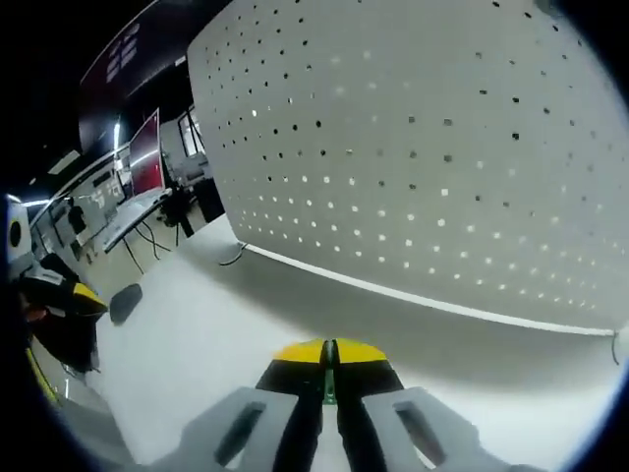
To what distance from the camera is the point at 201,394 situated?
139 mm

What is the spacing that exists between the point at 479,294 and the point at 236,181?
12.51 inches

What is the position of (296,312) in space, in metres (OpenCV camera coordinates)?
(-0.035, 0.079, 0.225)

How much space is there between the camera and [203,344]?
0.632ft

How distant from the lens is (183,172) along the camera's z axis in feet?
10.113

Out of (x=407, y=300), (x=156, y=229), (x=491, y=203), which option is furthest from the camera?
(x=156, y=229)

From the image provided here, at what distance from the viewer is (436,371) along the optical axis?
140 millimetres

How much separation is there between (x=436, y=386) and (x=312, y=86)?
0.272 metres

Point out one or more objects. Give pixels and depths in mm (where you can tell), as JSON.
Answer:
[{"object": "board", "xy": [442, 147], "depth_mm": 115}, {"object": "hook", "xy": [331, 395]}]

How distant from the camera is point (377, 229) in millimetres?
185

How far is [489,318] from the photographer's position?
16.2 centimetres

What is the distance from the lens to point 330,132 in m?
0.153

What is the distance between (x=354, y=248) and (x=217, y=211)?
248.0cm

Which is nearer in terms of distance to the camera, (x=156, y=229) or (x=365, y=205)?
(x=365, y=205)

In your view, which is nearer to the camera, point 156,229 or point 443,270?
point 443,270

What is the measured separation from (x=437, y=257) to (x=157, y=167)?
649 mm

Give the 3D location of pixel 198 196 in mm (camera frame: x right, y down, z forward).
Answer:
(-1572, -557, 2149)

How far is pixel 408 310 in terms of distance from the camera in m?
0.203
